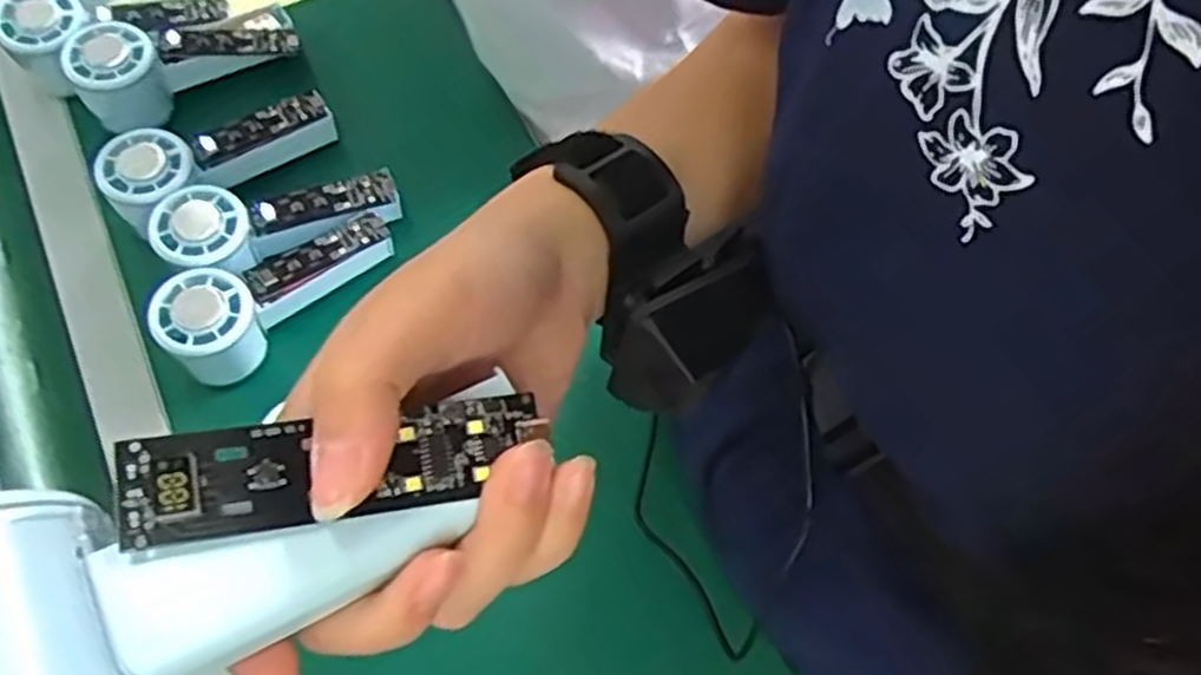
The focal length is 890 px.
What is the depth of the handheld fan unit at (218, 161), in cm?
58.7
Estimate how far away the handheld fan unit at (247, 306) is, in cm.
56.4
